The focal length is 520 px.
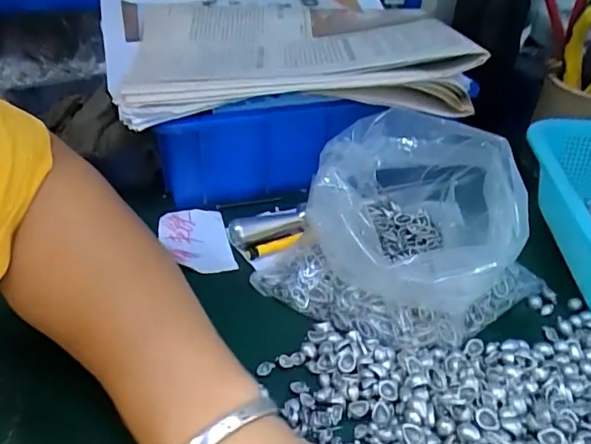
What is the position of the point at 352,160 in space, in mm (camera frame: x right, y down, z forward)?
(42, -45, 385)

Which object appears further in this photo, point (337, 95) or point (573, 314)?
point (337, 95)

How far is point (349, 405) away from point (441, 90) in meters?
0.245

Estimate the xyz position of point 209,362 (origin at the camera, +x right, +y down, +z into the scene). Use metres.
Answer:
(-0.041, 0.066, 0.245)

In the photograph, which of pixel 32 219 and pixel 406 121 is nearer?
pixel 32 219

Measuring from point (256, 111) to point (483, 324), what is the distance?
23.5 centimetres

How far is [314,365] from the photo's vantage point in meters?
0.317

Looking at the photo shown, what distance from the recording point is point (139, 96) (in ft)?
1.301

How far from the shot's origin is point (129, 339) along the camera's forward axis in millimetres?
254

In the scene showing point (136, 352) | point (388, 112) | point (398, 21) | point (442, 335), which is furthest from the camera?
point (398, 21)

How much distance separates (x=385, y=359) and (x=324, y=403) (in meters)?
0.047

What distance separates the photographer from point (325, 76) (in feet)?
1.319

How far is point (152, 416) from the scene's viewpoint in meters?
0.232

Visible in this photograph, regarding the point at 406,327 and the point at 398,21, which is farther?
the point at 398,21

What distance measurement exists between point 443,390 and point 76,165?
242 mm

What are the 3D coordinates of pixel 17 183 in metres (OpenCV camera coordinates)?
(-0.132, -0.018, 0.248)

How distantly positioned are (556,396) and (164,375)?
216 mm

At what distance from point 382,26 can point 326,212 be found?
0.754ft

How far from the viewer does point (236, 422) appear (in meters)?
0.214

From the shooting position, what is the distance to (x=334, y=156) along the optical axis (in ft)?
1.253

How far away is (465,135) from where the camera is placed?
0.352 metres

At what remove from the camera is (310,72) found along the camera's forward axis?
410 millimetres

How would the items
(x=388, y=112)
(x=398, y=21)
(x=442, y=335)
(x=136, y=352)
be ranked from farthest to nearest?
(x=398, y=21) → (x=388, y=112) → (x=442, y=335) → (x=136, y=352)
